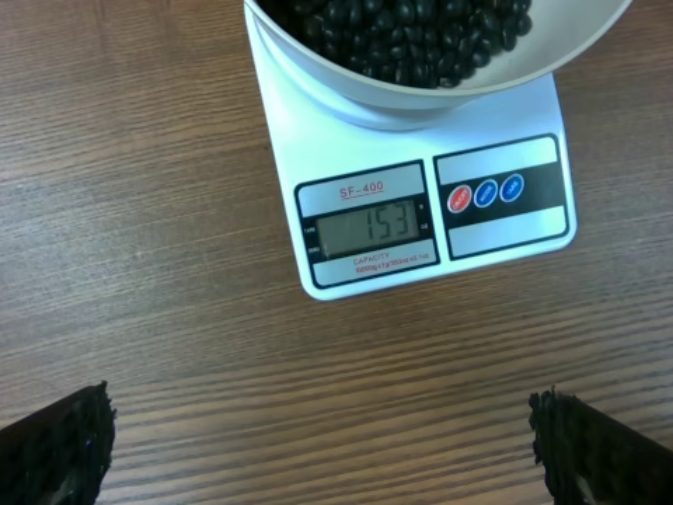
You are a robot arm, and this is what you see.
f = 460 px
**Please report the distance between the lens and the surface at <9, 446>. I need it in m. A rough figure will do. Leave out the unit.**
0.07

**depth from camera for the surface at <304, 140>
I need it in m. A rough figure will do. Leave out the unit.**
0.23

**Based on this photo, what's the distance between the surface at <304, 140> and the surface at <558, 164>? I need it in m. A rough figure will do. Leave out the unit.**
0.13

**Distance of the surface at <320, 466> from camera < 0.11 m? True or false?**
False

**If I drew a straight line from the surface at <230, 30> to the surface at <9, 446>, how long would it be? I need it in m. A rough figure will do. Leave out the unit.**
0.24

